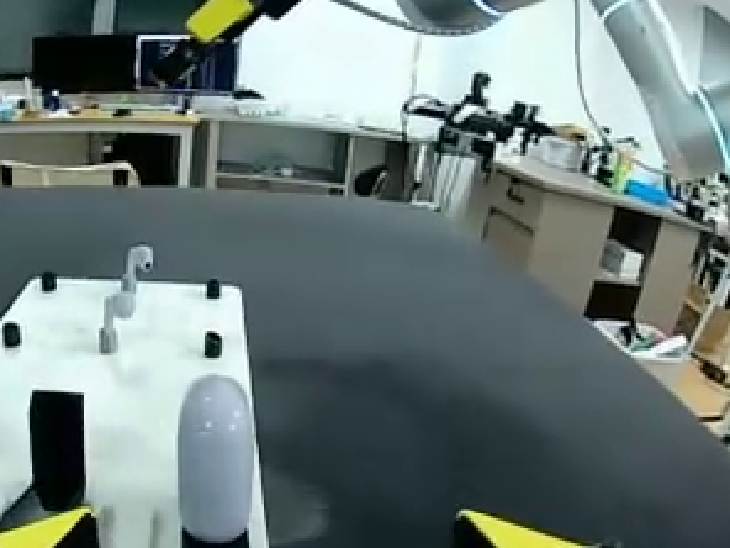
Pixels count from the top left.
Guess how far the case near (x=215, y=457) is from the lens. (in centimetres) -> ~14 cm.
Need to know the nearer one: the surface at (x=168, y=388) or the surface at (x=462, y=213). -> The surface at (x=168, y=388).
Taking depth into account, what's the distance between the surface at (x=250, y=137) and the surface at (x=237, y=144)? (in centimetres) -> ~8 cm.
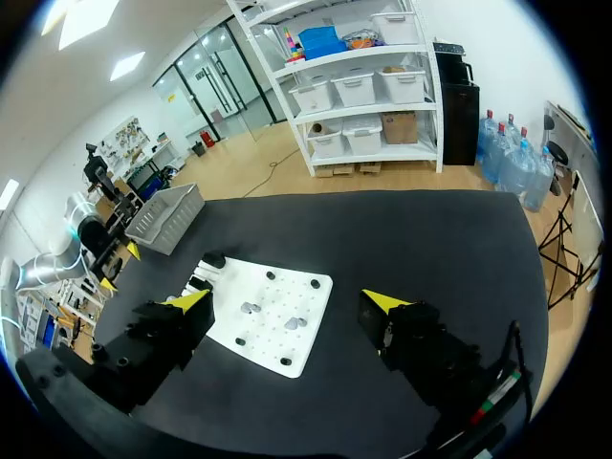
Guess how far the board near (x=278, y=359) is from the lens. (in centimetres) -> ~23 cm.
Need to know the nearer one: the earbuds near (x=251, y=308) or the surface at (x=278, y=142). -> The earbuds near (x=251, y=308).
Taking depth into account, what's the distance between the earbuds near (x=251, y=308) and the board near (x=278, y=359)? (in centimetres) -> ~9 cm.
